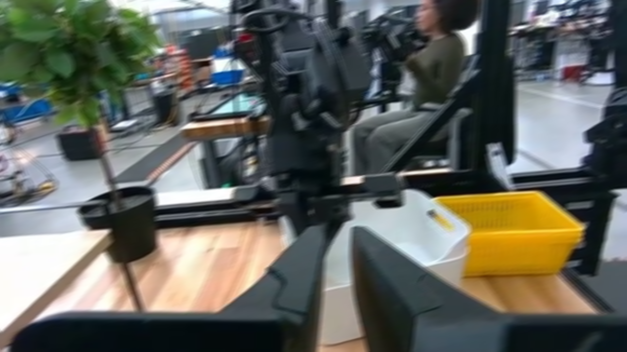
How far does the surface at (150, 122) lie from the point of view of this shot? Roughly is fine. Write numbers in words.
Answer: five thousand one hundred twenty-six millimetres
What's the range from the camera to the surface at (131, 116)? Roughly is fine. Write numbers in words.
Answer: five thousand two hundred two millimetres
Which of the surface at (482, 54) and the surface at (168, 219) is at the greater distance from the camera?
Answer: the surface at (168, 219)
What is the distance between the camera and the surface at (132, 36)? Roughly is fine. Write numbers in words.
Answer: four hundred eighty-six millimetres
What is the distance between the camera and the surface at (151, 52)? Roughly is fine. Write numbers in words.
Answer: five hundred twenty millimetres
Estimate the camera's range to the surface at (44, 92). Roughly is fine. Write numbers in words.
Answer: four hundred forty-five millimetres
